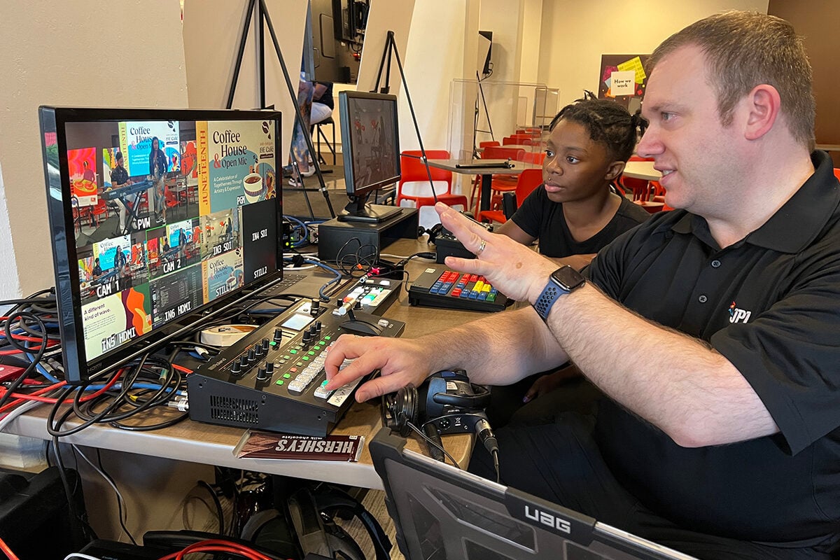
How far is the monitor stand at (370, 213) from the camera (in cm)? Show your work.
Opposite edges: (341, 212), (400, 212)
Real size ~ 19.3 cm
Size in the image = 400 - 341 = 59 px
Focal length ~ 580 px
Distance = focal length * real size / size in the image = 580 * 19.3 / 59 = 189.7 cm
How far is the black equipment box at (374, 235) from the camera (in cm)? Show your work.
Opposite edges: (317, 245), (418, 230)
Real size ~ 31.2 cm
Size in the image = sqrt((418 - 317)**2 + (245 - 230)**2) = 102 px
Distance = focal length * real size / size in the image = 580 * 31.2 / 102 = 177.4 cm
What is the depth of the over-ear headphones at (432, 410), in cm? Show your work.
Opposite edges: (382, 417), (487, 417)
Real size ~ 16.9 cm
Size in the image = 487 - 382 = 105 px
Distance = focal length * real size / size in the image = 580 * 16.9 / 105 = 93.4 cm
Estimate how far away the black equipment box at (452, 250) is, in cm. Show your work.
Opposite edges: (436, 256), (475, 256)
Real size ~ 12.5 cm
Size in the image = 475 - 436 = 39 px
Distance = focal length * real size / size in the image = 580 * 12.5 / 39 = 185.9 cm
